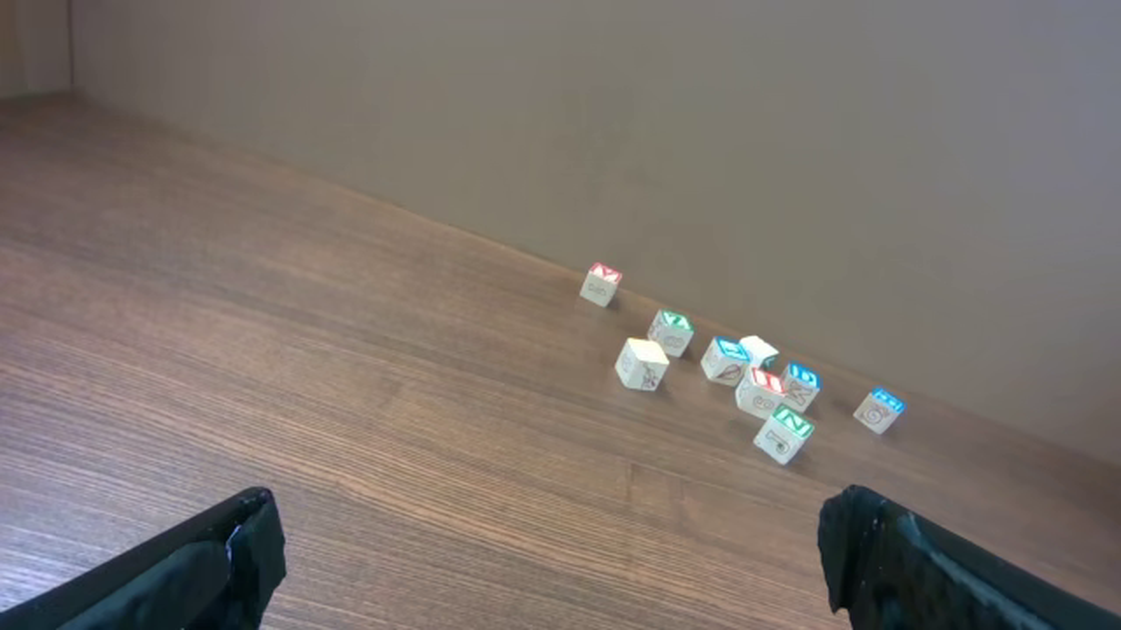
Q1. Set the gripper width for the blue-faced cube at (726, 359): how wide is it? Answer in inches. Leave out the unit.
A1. 1.5

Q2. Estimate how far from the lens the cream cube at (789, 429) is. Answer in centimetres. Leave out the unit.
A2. 44.3

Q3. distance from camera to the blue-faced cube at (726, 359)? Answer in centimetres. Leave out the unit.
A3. 51.4

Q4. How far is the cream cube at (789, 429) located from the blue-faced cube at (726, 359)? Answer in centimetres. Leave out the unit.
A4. 9.1

